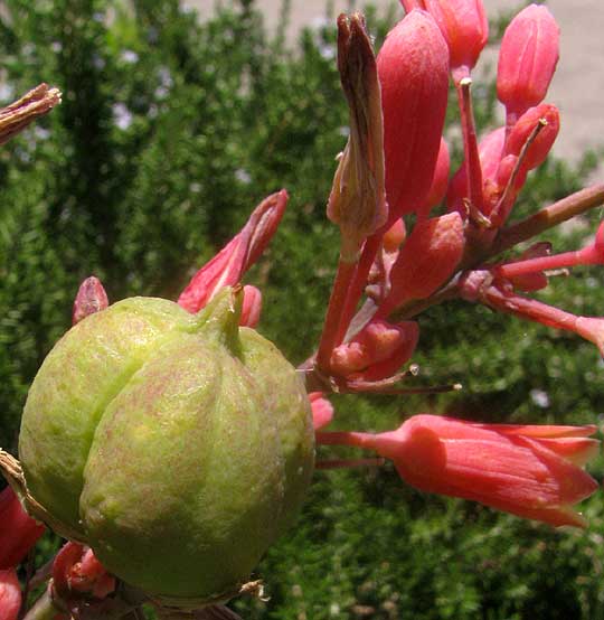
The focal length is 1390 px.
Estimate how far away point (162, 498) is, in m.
0.125
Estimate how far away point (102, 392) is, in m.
0.130
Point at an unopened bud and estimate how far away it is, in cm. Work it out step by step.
Position in the image: (413, 109)
Edges: (404, 214), (417, 10)
Size in the image = sqrt((417 - 404)^2 + (214 - 10)^2) = 204 px
Actual size: about 2.1 cm
Depth = focal length * actual size / size in the image = 1390 * 2.1 / 204 = 14.3 cm
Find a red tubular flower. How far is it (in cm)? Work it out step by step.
Position in the image: (490, 462)
Edges: (320, 433), (595, 482)
Size in the image = sqrt((595 - 320)^2 + (482 - 433)^2) = 279 px
Actual size: about 3.2 cm
Depth = focal length * actual size / size in the image = 1390 * 3.2 / 279 = 15.9 cm
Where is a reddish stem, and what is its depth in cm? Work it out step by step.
Position in the image: (470, 143)
Edges: (463, 77), (479, 212)
Size in the image = sqrt((479 - 463)^2 + (212 - 77)^2) = 136 px
Actual size: about 1.6 cm
Depth = focal length * actual size / size in the image = 1390 * 1.6 / 136 = 16.4 cm
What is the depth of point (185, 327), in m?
0.134
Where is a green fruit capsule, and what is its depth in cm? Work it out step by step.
Position in the image: (169, 443)
Edges: (91, 316), (247, 578)
Size in the image = sqrt((247 - 91)^2 + (578 - 316)^2) = 305 px
Actual size: about 2.8 cm
Depth = focal length * actual size / size in the image = 1390 * 2.8 / 305 = 12.8 cm
